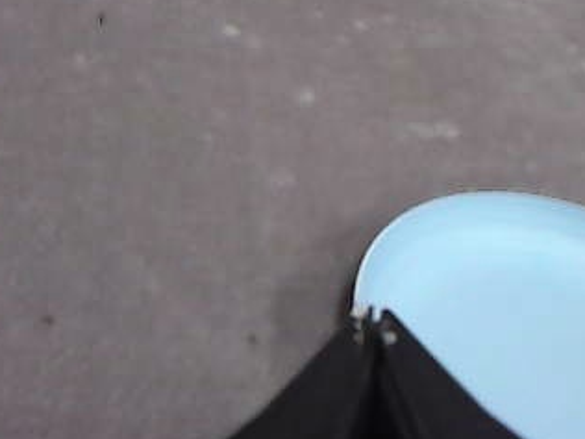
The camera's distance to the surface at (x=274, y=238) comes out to 37.8 centimeters.
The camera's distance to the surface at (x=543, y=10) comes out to 70.1 centimeters.
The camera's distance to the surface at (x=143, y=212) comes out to 37.2 centimeters.
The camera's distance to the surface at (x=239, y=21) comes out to 54.8 centimeters.
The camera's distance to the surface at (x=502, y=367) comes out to 33.6 centimeters.
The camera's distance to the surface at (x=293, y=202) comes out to 40.1 centimeters.
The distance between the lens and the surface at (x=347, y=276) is 36.7 centimeters.
